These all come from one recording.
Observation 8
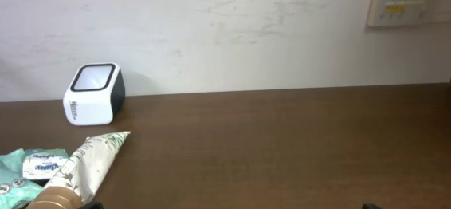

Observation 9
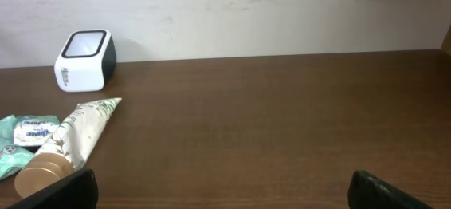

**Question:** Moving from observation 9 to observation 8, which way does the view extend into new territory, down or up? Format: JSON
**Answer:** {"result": "up"}

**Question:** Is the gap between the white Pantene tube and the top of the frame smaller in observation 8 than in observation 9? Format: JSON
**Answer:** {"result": "no"}

